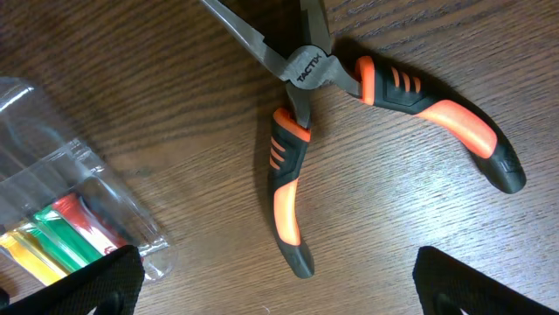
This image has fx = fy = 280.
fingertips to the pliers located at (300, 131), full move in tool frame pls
9 mm to the right / 33 mm up / 35 mm forward

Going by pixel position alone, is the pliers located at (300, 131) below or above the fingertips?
above

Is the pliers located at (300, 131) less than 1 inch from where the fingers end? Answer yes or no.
no

